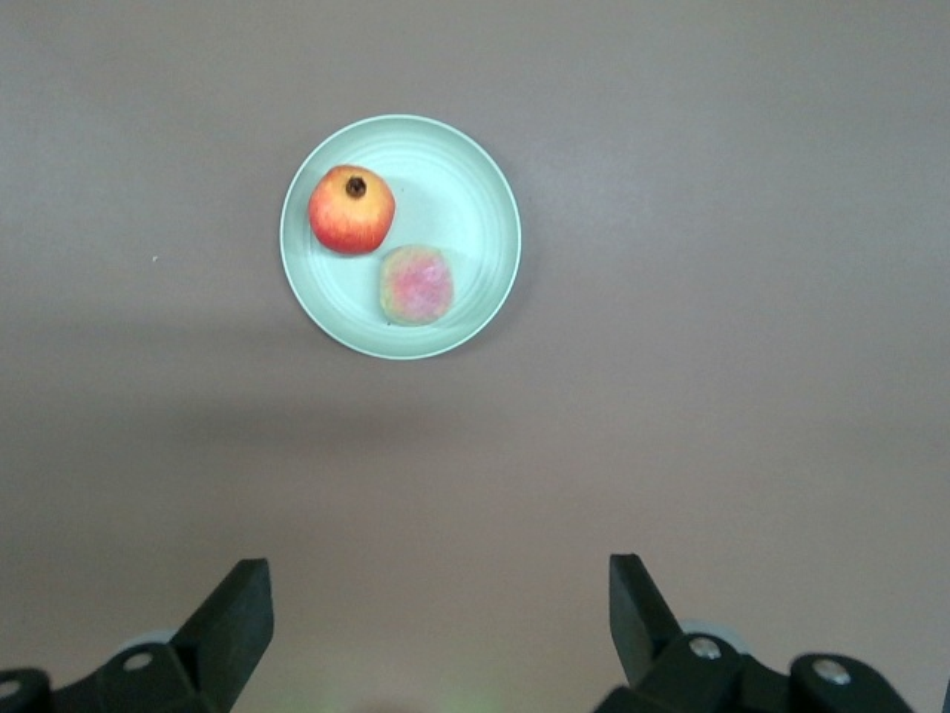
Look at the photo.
### Held up at the same distance, which would hide a smaller area of the wall behind it, the pale green plate at (x=456, y=207) or the apple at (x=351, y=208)?
[A] the pale green plate
[B] the apple
[B]

### Which should you avoid if you want the larger object, the pale green plate at (x=456, y=207) or the apple?
[A] the pale green plate
[B] the apple
[B]

